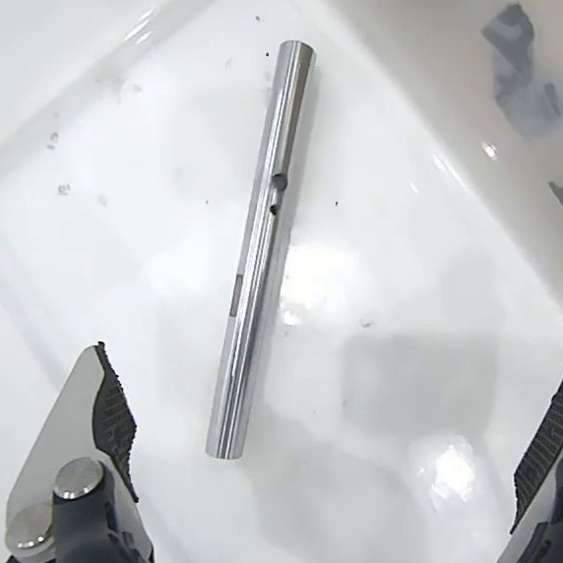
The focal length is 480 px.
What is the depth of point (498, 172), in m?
0.160
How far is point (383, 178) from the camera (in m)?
0.176
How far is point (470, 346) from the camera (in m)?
0.172
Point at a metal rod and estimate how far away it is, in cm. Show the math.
Position in the image: (263, 244)
Endpoints: (224, 460), (303, 42)
Apparent span = √((303 - 224)² + (460 - 42)²) = 425 px
Actual span ≈ 16.0 cm
Depth = focal length × actual span / apparent span = 480 × 16.0 / 425 = 18.1 cm
